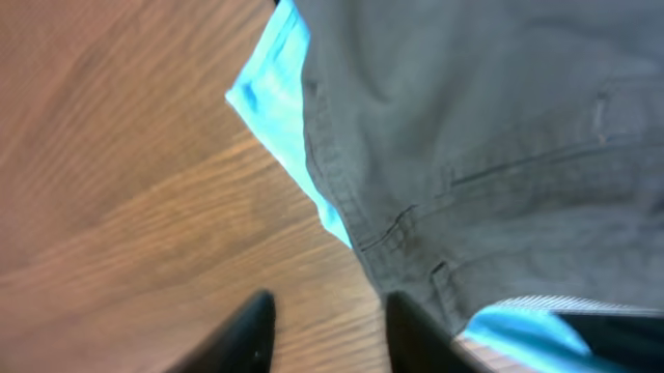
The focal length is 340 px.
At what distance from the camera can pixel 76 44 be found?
0.27m

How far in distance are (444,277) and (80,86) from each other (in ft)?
1.07

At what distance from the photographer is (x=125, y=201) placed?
30.7 cm

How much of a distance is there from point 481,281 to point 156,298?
30.2cm

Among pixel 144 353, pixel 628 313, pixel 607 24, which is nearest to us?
pixel 607 24

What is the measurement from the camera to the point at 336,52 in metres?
0.21

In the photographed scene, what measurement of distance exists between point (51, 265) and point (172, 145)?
9.35 inches

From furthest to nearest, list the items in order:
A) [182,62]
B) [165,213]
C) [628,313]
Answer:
[165,213]
[182,62]
[628,313]

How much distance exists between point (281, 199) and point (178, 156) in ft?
0.31

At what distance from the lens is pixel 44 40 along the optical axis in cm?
27.7

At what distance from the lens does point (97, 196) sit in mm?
315

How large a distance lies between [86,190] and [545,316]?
0.39 metres

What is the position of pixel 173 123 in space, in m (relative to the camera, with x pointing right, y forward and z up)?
(-0.123, 0.266, 0.049)

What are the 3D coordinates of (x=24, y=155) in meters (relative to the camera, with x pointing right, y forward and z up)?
(-0.298, 0.326, 0.028)

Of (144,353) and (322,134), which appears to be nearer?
(322,134)

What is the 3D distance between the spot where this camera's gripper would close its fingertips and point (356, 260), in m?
0.16

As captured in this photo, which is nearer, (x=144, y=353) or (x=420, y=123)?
(x=420, y=123)

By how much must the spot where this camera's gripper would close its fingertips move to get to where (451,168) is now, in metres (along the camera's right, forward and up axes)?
(0.077, 0.115, 0.045)

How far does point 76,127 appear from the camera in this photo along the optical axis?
0.973ft

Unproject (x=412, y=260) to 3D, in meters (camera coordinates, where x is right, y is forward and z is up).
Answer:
(0.057, 0.229, -0.052)

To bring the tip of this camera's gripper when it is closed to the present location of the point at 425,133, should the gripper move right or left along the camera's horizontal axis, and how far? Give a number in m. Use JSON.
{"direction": "right", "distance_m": 0.060}

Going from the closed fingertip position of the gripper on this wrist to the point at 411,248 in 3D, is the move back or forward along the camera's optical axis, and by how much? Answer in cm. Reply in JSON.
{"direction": "forward", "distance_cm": 13.3}

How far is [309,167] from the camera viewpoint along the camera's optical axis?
0.23 m

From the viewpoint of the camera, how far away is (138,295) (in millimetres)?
342

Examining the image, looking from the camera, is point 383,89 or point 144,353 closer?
point 383,89

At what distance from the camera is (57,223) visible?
1.126 feet

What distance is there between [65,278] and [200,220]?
0.21m
